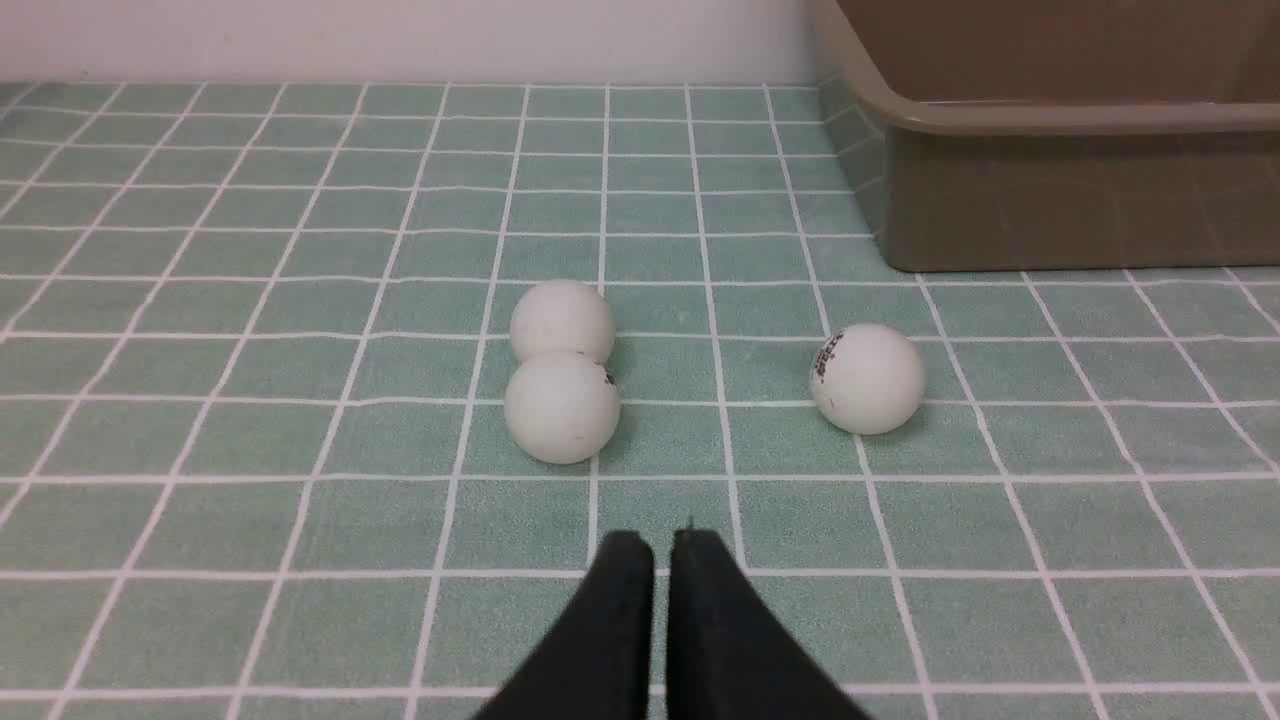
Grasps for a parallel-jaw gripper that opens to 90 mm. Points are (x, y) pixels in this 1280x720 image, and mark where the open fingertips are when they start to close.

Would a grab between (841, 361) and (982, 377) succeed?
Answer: No

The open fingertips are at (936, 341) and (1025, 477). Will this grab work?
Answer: No

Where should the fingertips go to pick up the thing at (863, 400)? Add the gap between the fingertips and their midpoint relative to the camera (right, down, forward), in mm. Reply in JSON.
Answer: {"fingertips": [[787, 398], [935, 417]], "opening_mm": 53, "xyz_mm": [78, 13, 328]}

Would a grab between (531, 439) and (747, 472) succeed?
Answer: No

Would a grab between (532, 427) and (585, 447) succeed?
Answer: No

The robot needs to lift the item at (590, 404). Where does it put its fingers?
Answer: [[492, 433], [634, 432]]

